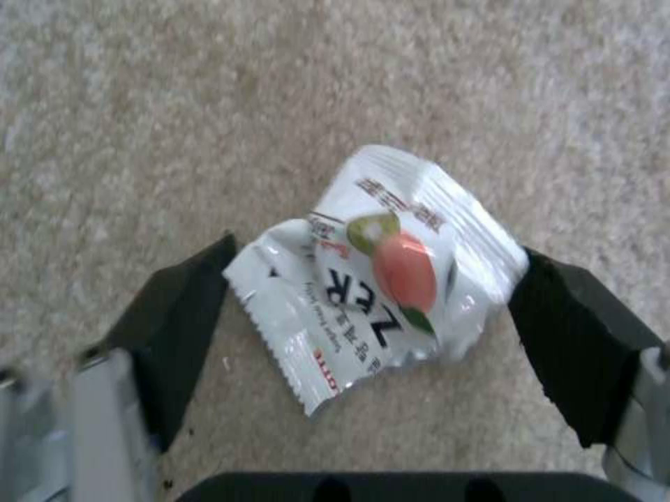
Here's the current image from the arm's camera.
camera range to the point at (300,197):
12.5cm
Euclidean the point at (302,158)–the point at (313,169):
0.5cm
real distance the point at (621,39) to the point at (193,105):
17.5cm
